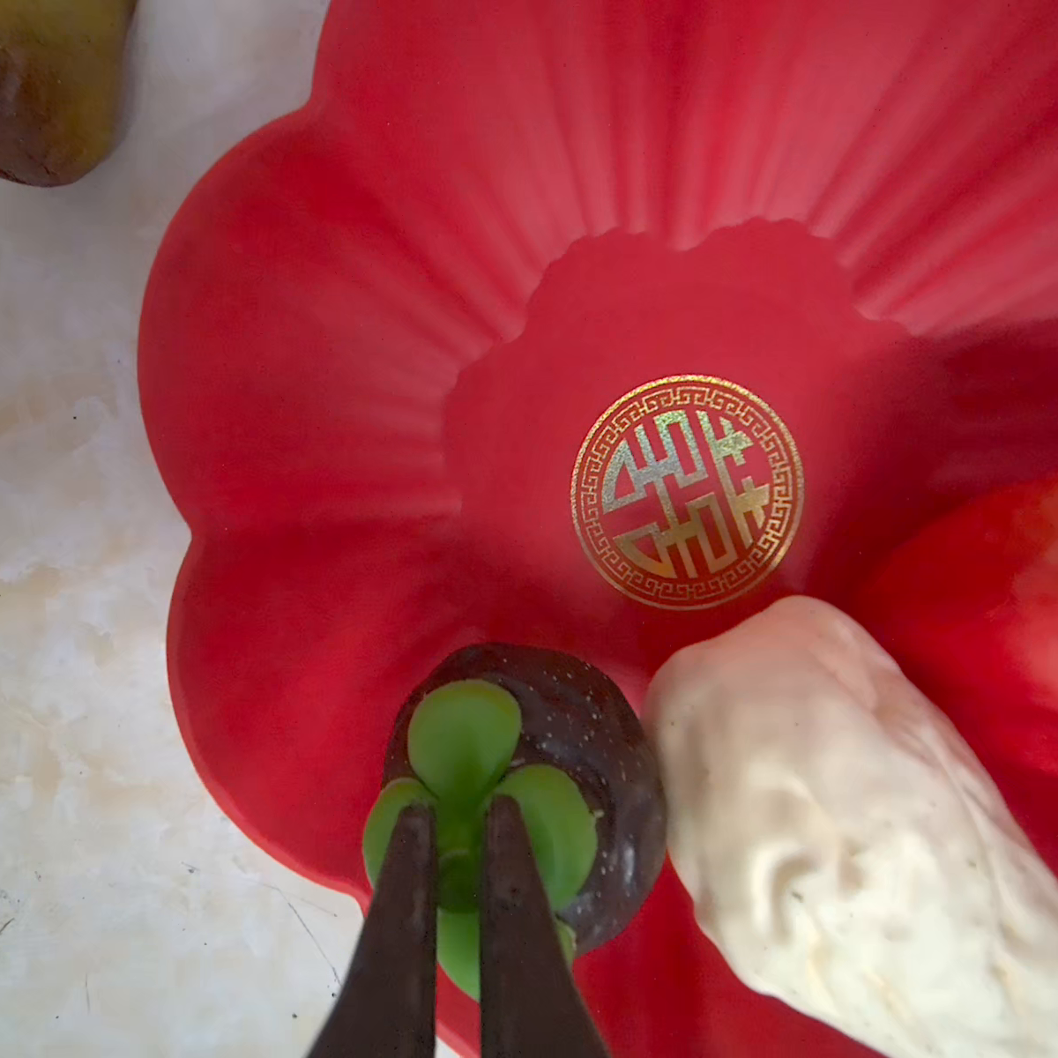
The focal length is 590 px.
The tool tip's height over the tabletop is 8.3 centimeters.
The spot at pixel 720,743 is 5.1 centimeters above the tabletop.
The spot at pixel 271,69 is 0.0 centimeters above the tabletop.
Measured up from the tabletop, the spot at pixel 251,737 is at 4.4 centimeters.
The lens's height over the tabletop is 16.8 centimeters.
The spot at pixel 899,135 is 1.5 centimeters above the tabletop.
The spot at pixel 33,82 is 3.4 centimeters above the tabletop.
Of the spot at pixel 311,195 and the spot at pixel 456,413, the spot at pixel 456,413 is lower.
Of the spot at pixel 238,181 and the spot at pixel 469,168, the spot at pixel 238,181 is higher.
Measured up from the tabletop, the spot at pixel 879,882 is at 6.8 centimeters.
